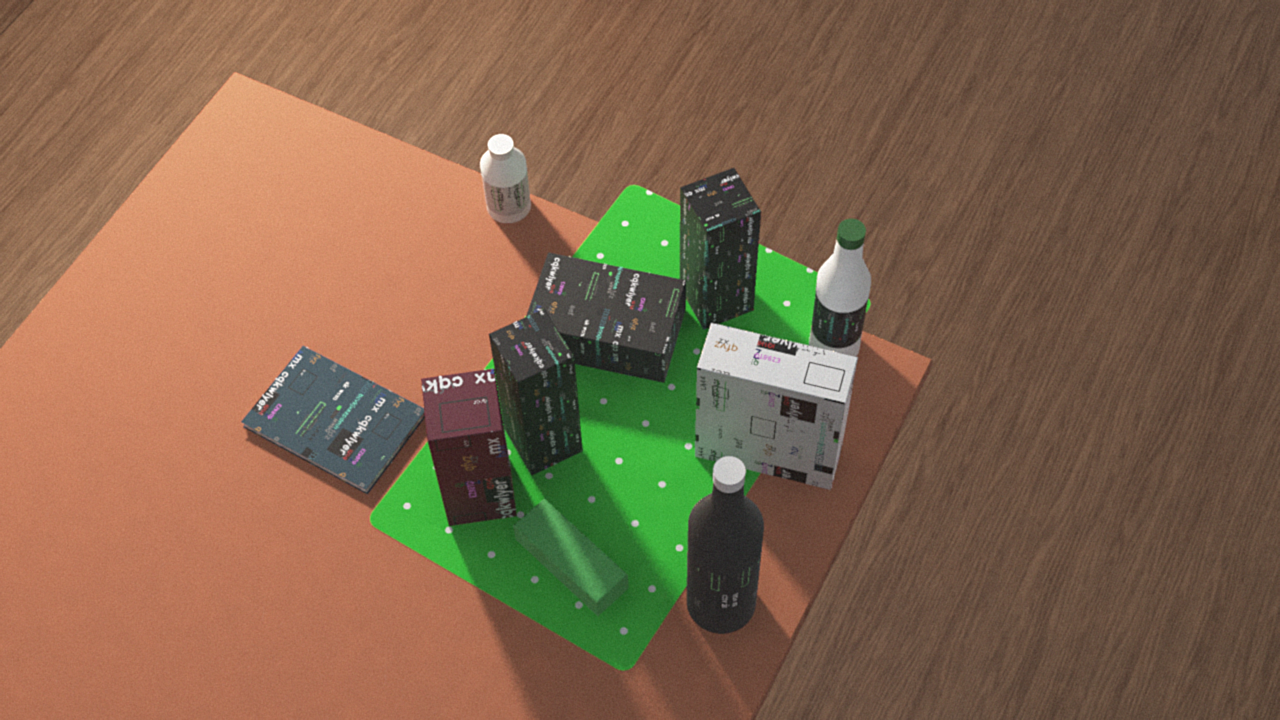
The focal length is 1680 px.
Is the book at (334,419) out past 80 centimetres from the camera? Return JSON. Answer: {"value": true}
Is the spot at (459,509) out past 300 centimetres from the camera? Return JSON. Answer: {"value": false}
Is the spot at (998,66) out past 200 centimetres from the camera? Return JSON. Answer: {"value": true}
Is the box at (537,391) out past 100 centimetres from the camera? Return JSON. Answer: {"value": true}
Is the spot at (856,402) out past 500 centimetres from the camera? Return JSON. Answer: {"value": false}
